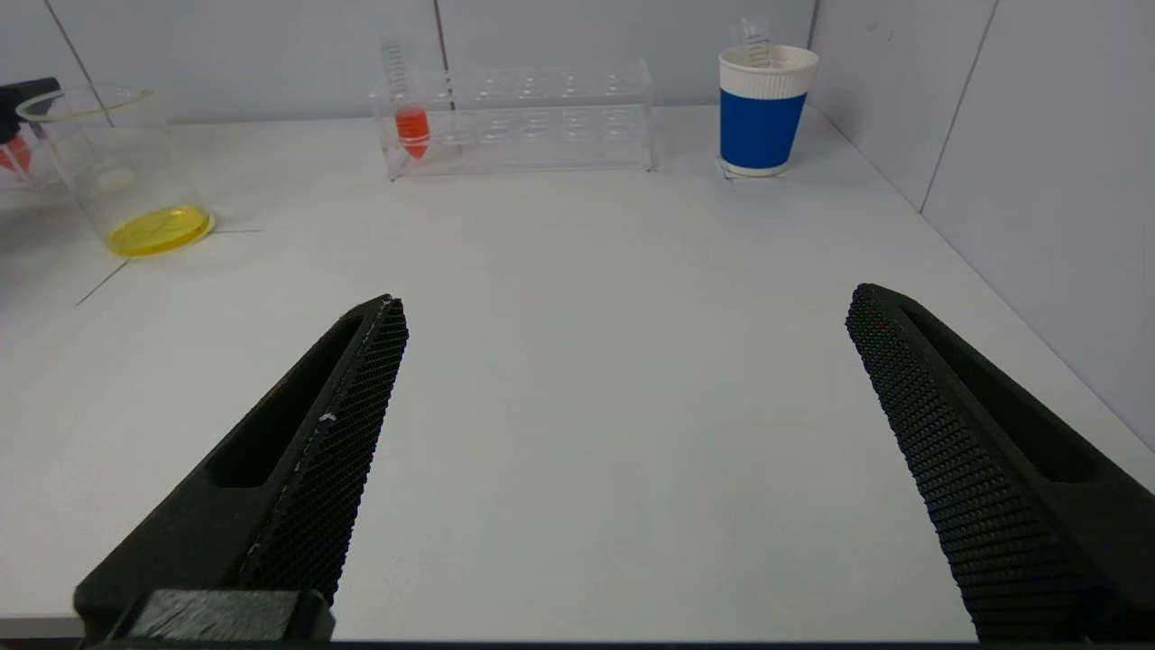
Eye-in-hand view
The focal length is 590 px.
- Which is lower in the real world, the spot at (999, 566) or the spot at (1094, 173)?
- the spot at (1094, 173)
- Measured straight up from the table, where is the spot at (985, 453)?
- 15 centimetres
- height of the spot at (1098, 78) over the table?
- 12 centimetres
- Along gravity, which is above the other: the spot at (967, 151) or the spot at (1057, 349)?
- the spot at (967, 151)
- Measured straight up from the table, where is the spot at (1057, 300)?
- 2 centimetres
